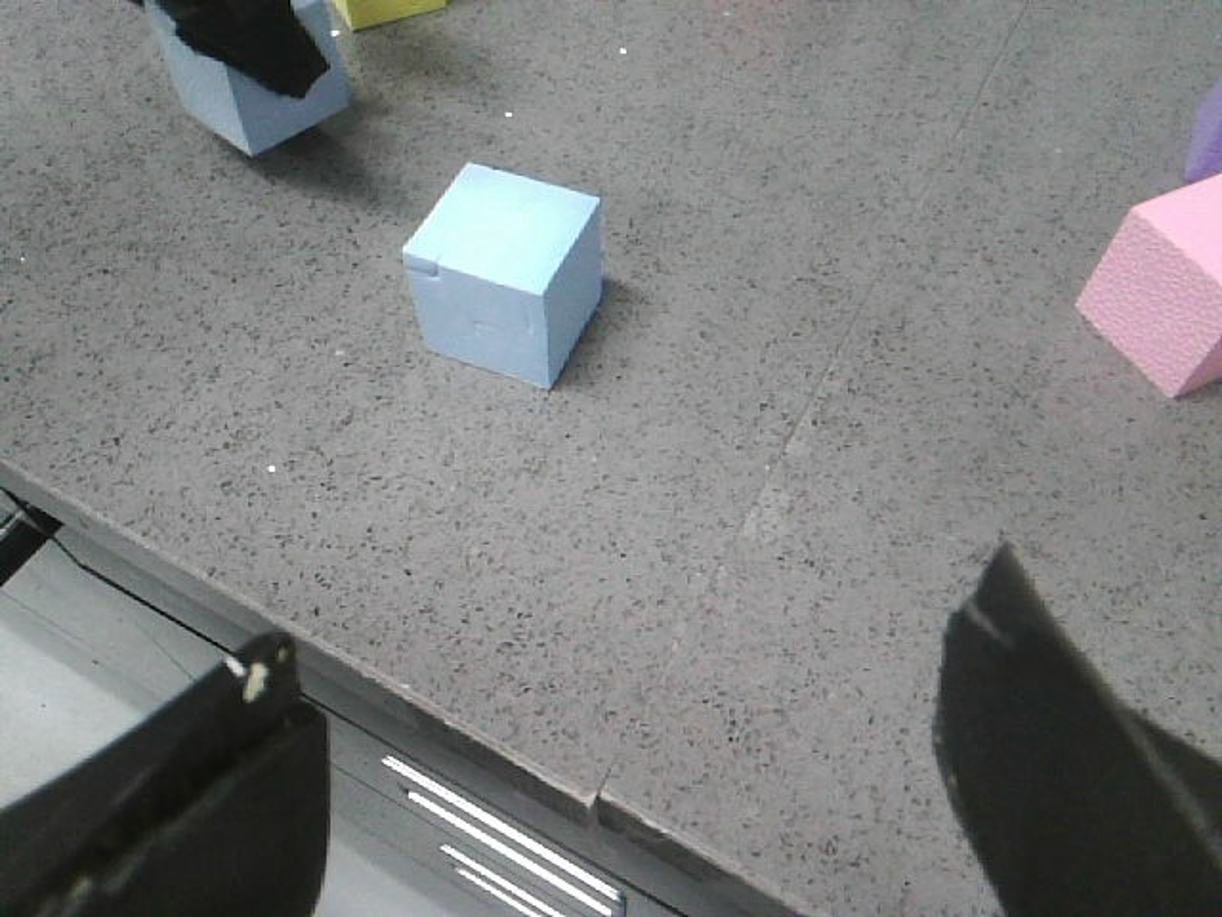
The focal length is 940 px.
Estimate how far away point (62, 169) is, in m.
0.483
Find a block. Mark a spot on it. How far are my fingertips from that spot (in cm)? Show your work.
Where the fingertips would meet: pixel (629, 694), depth ≈ 11.7 cm
Block: pixel (503, 262), depth ≈ 36.4 cm
Forward = object depth - fingertip depth = 36.4 - 11.7 = 24.7 cm
Right of the fingertips ≈ -4.2 cm
Down from the fingertips ≈ -9.9 cm
Distance = sqrt(forward^2 + right^2 + down^2) = sqrt(24.7^2 + (-4.2)^2 + (-9.9)^2) = 26.9 cm
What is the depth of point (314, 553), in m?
0.358
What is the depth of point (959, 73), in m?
0.532
